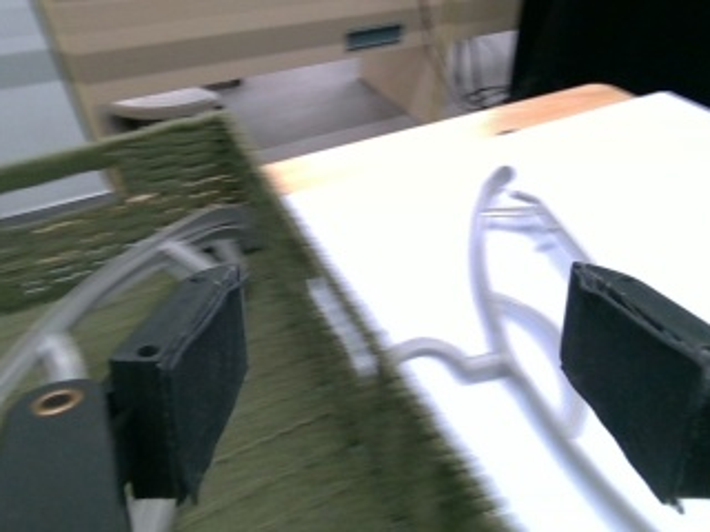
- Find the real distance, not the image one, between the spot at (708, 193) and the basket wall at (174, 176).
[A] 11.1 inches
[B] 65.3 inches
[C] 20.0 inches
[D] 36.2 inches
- C
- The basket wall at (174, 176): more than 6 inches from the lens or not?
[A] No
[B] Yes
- B
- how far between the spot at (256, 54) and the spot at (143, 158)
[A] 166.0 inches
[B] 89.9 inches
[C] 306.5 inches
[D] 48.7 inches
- D
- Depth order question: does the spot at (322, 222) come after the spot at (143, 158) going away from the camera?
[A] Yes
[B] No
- A
